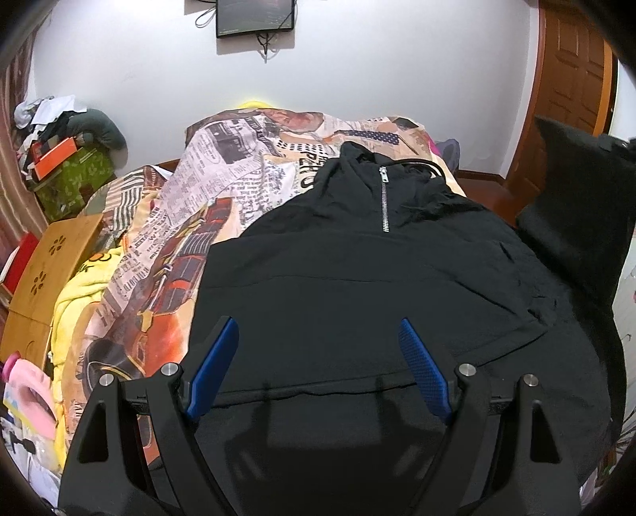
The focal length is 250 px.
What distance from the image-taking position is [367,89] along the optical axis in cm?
118.8

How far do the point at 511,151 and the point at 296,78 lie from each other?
1.910 metres

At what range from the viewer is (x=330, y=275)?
0.276 meters

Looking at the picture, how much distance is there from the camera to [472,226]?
303 millimetres

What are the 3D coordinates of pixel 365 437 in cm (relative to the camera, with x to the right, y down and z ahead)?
(3.4, 13.3, 14.1)

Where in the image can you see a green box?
(75, 179)

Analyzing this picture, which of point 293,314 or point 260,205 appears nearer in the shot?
point 293,314

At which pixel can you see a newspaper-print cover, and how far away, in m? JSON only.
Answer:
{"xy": [223, 187], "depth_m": 0.454}

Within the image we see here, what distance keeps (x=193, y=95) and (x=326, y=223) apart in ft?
4.326

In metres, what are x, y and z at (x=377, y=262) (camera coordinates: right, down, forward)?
(0.069, 0.007, 0.282)

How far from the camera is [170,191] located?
457 millimetres

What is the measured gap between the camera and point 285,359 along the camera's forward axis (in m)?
0.207

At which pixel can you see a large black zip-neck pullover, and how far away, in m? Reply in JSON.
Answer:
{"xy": [377, 287], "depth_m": 0.261}

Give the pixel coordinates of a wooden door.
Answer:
(568, 92)

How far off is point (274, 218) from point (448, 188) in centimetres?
26.2

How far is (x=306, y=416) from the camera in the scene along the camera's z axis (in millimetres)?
162

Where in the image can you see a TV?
(254, 17)

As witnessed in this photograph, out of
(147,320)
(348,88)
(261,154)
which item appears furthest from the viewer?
(348,88)

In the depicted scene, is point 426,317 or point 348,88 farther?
point 348,88

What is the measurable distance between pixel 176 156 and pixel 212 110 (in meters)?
0.383

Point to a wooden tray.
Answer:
(44, 270)

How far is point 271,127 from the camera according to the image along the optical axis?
584mm

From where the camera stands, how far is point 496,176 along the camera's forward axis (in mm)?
1776
